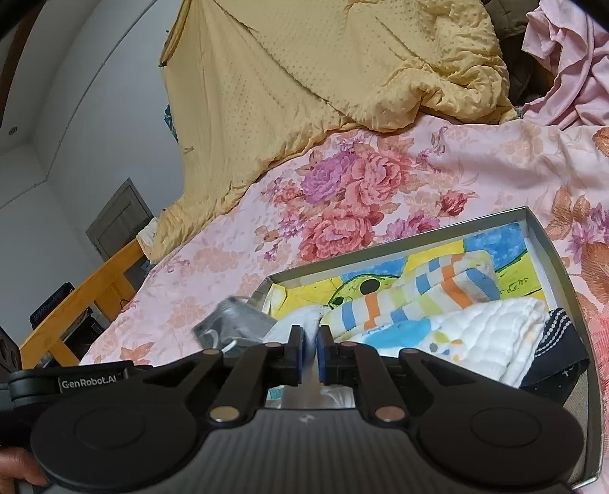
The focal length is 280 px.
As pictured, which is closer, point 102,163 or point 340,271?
point 340,271

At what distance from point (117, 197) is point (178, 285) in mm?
1456

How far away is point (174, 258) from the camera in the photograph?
55.9cm

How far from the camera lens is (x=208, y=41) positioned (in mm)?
765

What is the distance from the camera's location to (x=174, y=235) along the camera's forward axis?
0.70m

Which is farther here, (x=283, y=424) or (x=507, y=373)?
(x=507, y=373)

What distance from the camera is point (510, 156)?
246 mm

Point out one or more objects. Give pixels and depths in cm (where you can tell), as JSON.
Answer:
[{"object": "white quilted cloth", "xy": [491, 331]}, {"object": "striped cloth", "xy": [423, 293], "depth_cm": 18.6}, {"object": "tray", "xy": [552, 266]}]

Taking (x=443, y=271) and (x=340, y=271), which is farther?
(x=340, y=271)

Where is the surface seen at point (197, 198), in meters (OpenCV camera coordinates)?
(-0.371, -0.221, 0.882)

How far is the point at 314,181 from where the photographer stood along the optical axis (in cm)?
54.9

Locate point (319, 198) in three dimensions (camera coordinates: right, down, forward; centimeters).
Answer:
(2.2, -12.1, 51.7)

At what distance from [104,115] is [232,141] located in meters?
1.20

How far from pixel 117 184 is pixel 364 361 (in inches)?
73.89

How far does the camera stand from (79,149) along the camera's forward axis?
1344mm

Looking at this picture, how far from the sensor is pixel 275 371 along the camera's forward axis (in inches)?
3.57

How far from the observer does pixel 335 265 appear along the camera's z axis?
0.35 meters

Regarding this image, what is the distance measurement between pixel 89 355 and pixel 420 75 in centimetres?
75.8
